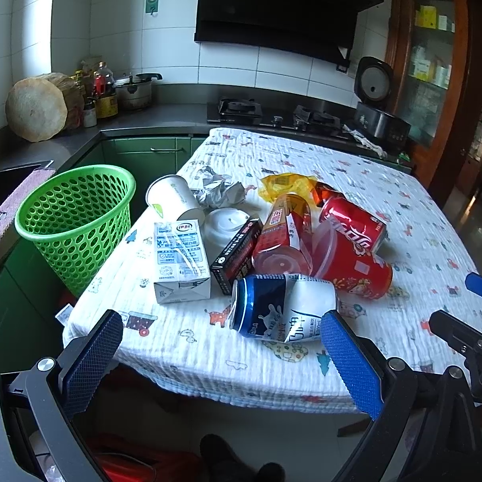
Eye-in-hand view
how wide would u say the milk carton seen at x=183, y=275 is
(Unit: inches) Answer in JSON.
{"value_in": 2.4}
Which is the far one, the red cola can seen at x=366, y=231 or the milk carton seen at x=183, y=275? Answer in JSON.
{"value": "red cola can"}
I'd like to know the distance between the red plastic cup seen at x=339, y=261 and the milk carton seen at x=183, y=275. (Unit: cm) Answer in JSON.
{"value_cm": 18.0}
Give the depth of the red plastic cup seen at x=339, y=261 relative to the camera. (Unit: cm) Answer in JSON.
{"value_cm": 26.2}
